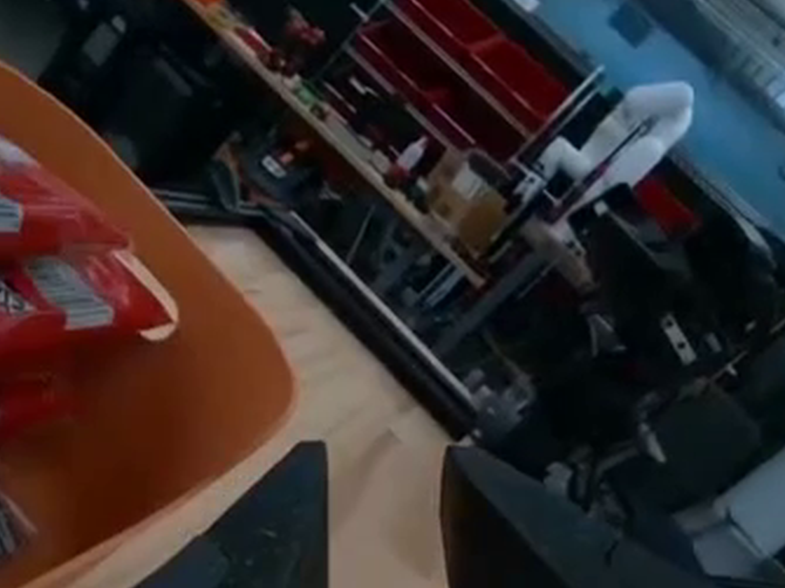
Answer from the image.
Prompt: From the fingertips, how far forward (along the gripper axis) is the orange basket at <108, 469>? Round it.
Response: 16 centimetres.

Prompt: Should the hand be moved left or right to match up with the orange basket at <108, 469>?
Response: Left.

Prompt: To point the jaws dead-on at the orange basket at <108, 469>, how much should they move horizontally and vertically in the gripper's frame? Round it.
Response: 9 centimetres to the left, 9 centimetres down.

